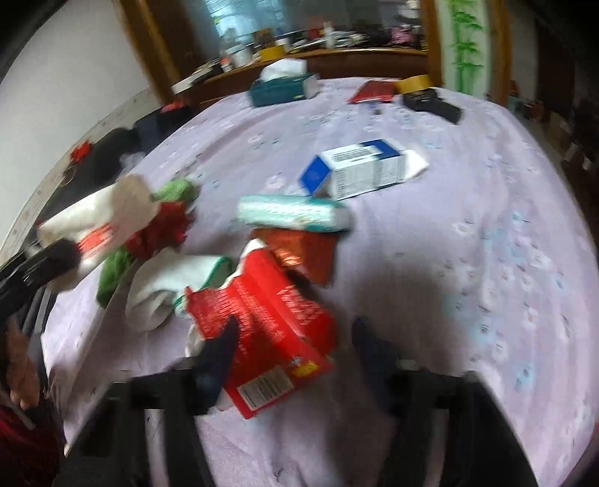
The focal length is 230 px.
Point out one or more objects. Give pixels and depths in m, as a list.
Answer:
- red box (269, 322): 0.120 m

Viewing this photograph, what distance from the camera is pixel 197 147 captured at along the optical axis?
1.256 feet

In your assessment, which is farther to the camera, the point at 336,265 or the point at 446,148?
the point at 446,148

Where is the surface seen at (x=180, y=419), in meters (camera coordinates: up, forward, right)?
(-0.045, 0.047, -0.033)

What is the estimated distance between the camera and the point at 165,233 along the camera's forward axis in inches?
7.96

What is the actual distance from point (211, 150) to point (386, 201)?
11.50 inches

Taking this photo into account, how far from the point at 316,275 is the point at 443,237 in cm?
10.5

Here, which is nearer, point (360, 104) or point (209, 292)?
point (209, 292)

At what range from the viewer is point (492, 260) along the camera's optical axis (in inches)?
5.02

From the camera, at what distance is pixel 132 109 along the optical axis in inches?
39.95

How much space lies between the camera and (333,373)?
0.396 feet

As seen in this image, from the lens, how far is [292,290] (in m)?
0.127

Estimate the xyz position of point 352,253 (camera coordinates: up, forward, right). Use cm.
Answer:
(0.4, 16.5, 4.2)

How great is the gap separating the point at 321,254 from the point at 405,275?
0.060 metres

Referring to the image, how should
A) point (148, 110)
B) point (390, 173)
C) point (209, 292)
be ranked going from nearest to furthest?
point (209, 292)
point (390, 173)
point (148, 110)

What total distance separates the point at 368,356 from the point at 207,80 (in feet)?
3.938

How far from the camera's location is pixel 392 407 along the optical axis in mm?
63

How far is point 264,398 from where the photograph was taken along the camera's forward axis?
10.8 cm
